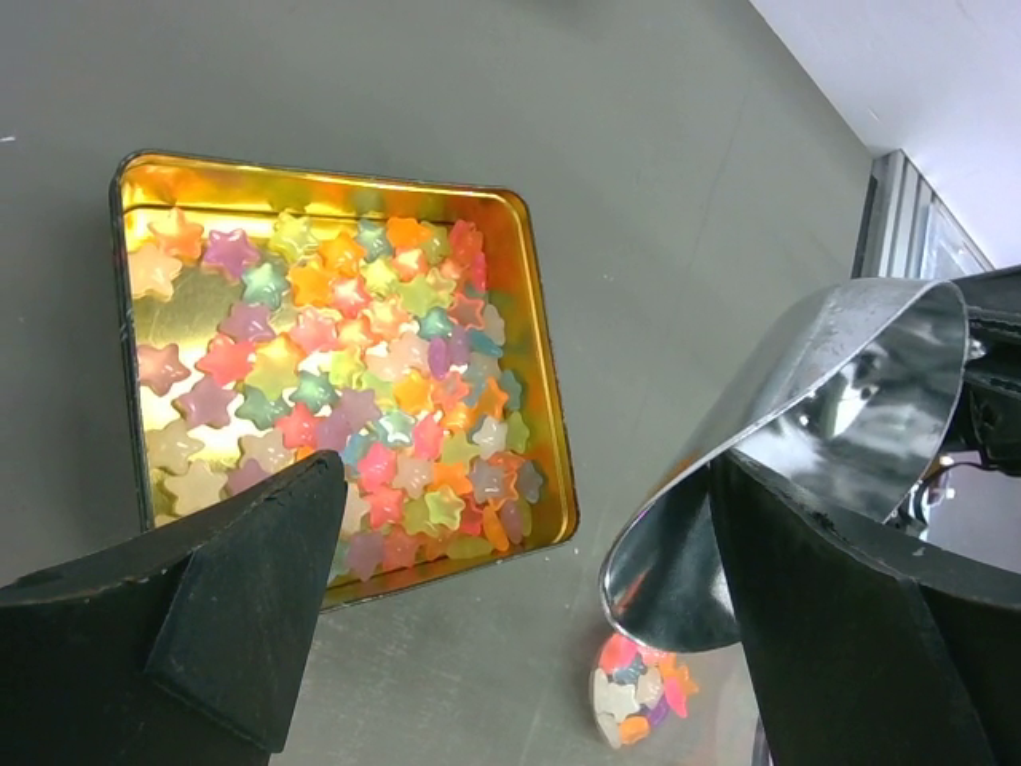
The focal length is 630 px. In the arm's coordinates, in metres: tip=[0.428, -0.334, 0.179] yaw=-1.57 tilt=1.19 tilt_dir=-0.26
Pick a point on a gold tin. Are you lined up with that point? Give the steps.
Gold tin: at (546, 418)
Spot straight below the gripper: (339, 499)
Error right in the image ≈ 0.088 m
Error up in the image ≈ 0.039 m
Image right, in the arm's axes = (cos(yaw), sin(yaw)) = (cos(-1.57), sin(-1.57)) = (0.001, -1.000)
Image up, in the arm's axes = (-sin(yaw), cos(yaw)) = (1.000, 0.001)
Move = error right × image right + error up × image up = 0.088 × (0.001, -1.000) + 0.039 × (1.000, 0.001) = (0.039, -0.088) m
Target = tip + move = (0.428, -0.334) + (0.039, -0.088) = (0.467, -0.422) m
Length of the move = √(0.039² + (-0.088)²) = 0.096 m
Lined up (within 0.02 m)? 0.096 ≥ 0.02, so no
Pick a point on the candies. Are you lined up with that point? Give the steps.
Candies: at (359, 385)
Spot straight below the gripper: (339, 499)
Error right in the image ≈ 0.002 m
Error up in the image ≈ 0.050 m
Image right, in the arm's axes = (cos(yaw), sin(yaw)) = (cos(-1.57), sin(-1.57)) = (0.001, -1.000)
Image up, in the arm's axes = (-sin(yaw), cos(yaw)) = (1.000, 0.001)
Move = error right × image right + error up × image up = 0.002 × (0.001, -1.000) + 0.050 × (1.000, 0.001) = (0.050, -0.002) m
Target = tip + move = (0.428, -0.334) + (0.050, -0.002) = (0.478, -0.336) m
Length of the move = √(0.050² + (-0.002)²) = 0.050 m
Lined up (within 0.02 m)? 0.050 ≥ 0.02, so no
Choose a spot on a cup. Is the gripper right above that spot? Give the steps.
Cup: at (638, 696)
Spot straight below the gripper: (339, 499)
Error right in the image ≈ 0.170 m
Error up in the image ≈ -0.103 m
Image right, in the arm's axes = (cos(yaw), sin(yaw)) = (cos(-1.57), sin(-1.57)) = (0.001, -1.000)
Image up, in the arm's axes = (-sin(yaw), cos(yaw)) = (1.000, 0.001)
Move = error right × image right + error up × image up = 0.170 × (0.001, -1.000) + (-0.103) × (1.000, 0.001) = (-0.103, -0.170) m
Target = tip + move = (0.428, -0.334) + (-0.103, -0.170) = (0.325, -0.504) m
Length of the move = √((-0.103)² + (-0.170)²) = 0.199 m
Lined up (within 0.02 m)? 0.199 ≥ 0.02, so no
